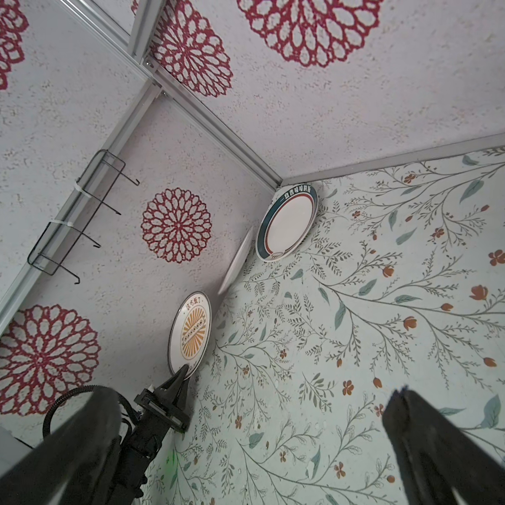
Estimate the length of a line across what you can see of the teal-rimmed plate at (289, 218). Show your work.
Actual span ≈ 18.1 cm
Opposite edges: (267, 261), (306, 184)
Apparent span = √((306 - 267)² + (261 - 184)²) = 86 px
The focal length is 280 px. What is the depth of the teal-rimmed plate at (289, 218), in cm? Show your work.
Distance from the camera = focal length · actual span / apparent span = 280 · 18.1 / 86 = 58.9 cm
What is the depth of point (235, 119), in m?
0.655
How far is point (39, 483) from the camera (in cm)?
6.1
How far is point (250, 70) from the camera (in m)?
0.504
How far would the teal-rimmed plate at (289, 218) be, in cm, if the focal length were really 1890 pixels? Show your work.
Distance from the camera = focal length · actual span / apparent span = 1890 · 18.1 / 86 = 397.8 cm
